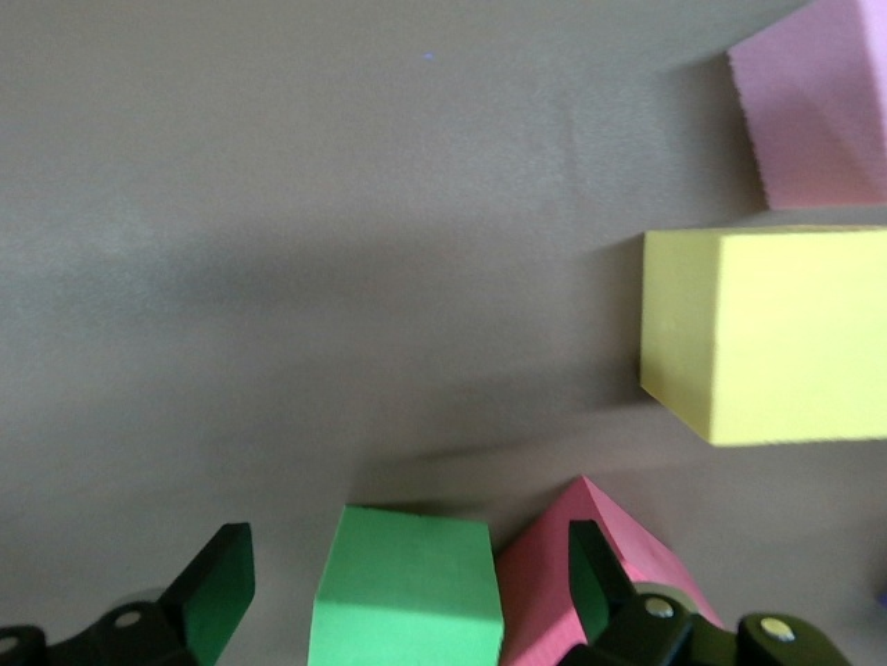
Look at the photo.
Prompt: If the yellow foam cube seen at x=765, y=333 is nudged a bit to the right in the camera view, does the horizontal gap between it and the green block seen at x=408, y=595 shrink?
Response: no

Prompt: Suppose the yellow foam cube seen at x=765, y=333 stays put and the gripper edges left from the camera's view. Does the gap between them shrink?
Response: no

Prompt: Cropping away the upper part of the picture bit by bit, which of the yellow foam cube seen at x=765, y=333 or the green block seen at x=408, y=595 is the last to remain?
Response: the green block

